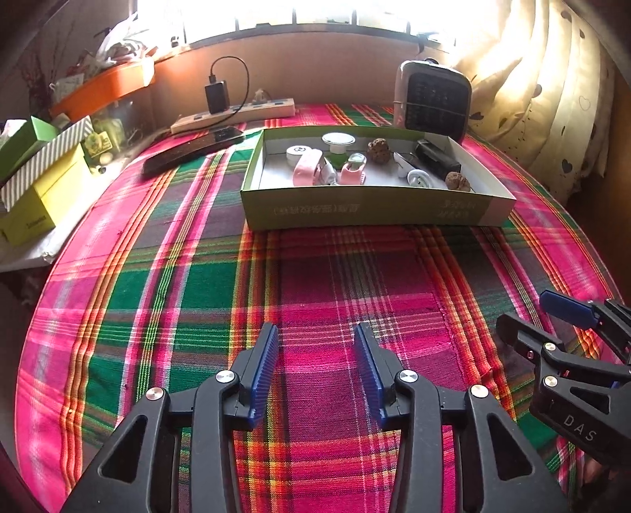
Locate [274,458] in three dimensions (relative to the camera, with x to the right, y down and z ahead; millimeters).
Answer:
(-19, 87, 86)

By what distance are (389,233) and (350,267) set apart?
0.048m

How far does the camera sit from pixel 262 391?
0.078 metres

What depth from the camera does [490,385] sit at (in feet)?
0.331

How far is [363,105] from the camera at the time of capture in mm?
483

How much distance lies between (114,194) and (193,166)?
131 mm

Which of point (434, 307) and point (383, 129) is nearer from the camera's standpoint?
point (434, 307)

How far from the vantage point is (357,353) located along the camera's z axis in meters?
0.110

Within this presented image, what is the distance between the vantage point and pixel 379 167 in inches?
9.63

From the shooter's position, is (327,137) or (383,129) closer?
(327,137)

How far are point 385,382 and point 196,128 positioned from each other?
505 millimetres

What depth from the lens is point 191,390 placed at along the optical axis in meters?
0.070

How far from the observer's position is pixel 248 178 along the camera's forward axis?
0.561 ft

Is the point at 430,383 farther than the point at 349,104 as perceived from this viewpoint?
No

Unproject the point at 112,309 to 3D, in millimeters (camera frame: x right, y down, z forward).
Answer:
(-153, 31, 134)

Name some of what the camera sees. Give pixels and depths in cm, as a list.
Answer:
- plaid tablecloth [157, 284]: 14.9 cm

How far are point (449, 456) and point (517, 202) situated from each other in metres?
0.302

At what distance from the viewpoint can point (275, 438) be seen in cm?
9.2
